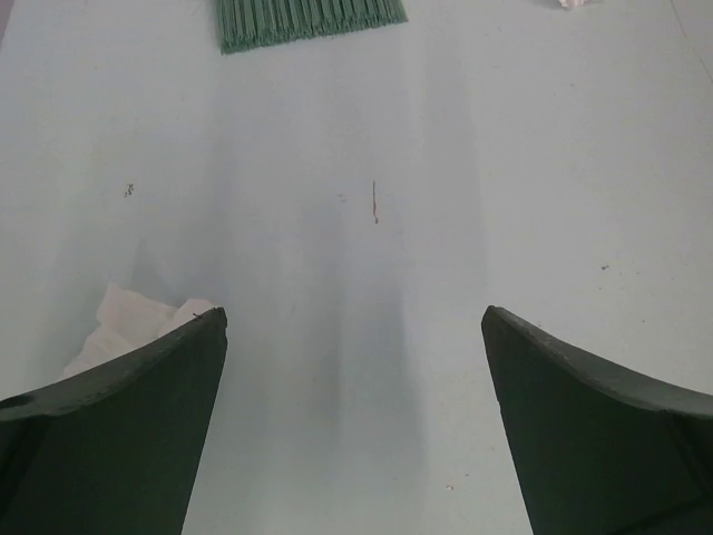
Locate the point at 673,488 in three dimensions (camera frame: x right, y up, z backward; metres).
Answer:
(0.045, -0.031, -0.061)

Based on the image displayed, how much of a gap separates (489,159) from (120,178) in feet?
0.697

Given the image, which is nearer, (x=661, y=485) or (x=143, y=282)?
(x=661, y=485)

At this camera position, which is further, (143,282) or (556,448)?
(143,282)

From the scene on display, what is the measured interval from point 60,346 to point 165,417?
0.161 meters

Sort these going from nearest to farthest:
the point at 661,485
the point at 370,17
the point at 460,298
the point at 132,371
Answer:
the point at 661,485 < the point at 132,371 < the point at 460,298 < the point at 370,17

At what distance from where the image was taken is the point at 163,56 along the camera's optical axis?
0.280m

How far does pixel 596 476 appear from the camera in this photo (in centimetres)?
8.0

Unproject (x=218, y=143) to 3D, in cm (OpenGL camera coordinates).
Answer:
(-8.4, 7.5, -25.6)

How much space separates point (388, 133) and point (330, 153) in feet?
0.117

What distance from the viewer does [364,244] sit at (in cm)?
23.1

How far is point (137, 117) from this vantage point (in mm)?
265

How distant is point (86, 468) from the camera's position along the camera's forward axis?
73 millimetres

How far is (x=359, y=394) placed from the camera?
20.7 cm

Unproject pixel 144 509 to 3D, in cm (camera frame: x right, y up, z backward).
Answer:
(-4.6, -5.1, -9.1)

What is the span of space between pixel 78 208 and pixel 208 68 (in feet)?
0.384

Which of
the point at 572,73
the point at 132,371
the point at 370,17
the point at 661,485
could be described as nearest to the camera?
the point at 661,485

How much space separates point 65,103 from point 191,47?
0.282ft

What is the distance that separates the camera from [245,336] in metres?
0.218

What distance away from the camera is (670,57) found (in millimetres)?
259

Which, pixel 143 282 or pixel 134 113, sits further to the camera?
pixel 134 113

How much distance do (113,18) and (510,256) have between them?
0.993 ft

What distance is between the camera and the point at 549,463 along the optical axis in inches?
3.85
